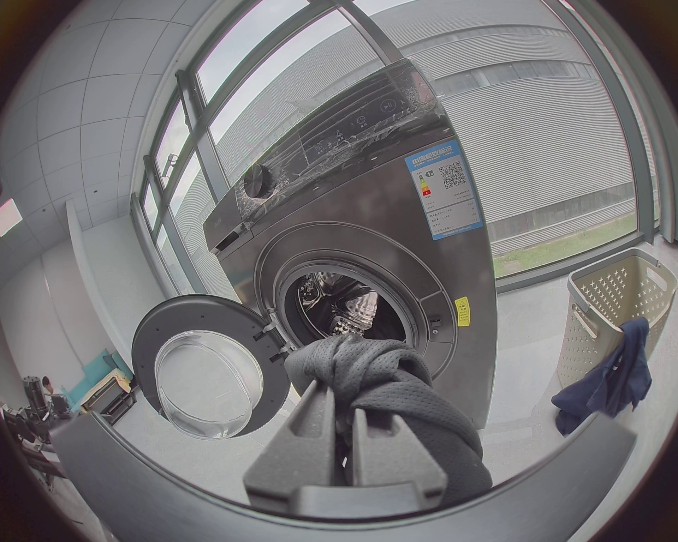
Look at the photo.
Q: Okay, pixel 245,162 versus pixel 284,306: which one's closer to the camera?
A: pixel 284,306
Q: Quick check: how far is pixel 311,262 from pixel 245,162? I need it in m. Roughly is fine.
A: 1.38
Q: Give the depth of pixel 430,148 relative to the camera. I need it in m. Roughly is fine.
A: 0.18
